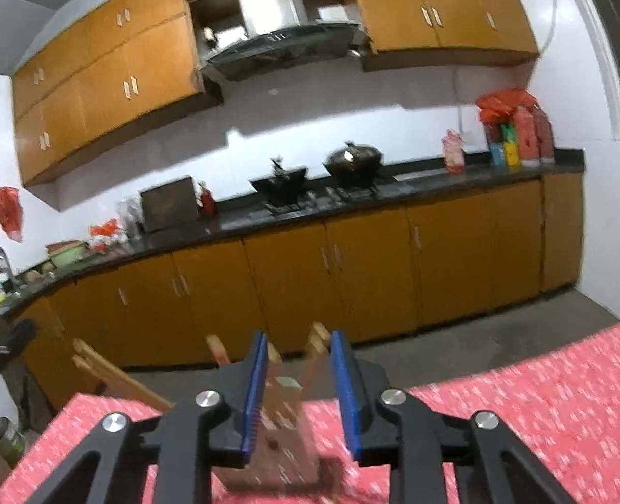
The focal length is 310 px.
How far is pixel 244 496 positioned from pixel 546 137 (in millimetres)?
2125

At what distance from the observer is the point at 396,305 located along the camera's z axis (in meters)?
1.484

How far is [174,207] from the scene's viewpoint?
1889 millimetres

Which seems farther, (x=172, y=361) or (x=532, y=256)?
(x=172, y=361)

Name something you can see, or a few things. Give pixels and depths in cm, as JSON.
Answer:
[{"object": "holder", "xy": [285, 449], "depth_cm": 26.3}]

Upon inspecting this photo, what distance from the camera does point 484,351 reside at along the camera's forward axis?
4.210ft

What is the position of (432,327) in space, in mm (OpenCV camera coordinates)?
(680, 413, 1589)

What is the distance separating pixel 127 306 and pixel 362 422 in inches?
71.16

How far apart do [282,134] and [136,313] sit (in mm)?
1368

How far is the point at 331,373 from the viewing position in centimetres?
142.9

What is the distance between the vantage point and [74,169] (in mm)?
1880

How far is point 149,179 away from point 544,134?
2.580 metres

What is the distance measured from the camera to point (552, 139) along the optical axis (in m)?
1.408

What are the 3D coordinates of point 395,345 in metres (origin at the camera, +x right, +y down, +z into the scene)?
(0.450, 0.483, 1.528)

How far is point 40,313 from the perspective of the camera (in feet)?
3.861

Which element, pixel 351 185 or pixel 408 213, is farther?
pixel 351 185

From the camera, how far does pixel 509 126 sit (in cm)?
153.5

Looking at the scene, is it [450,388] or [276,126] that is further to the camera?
[276,126]
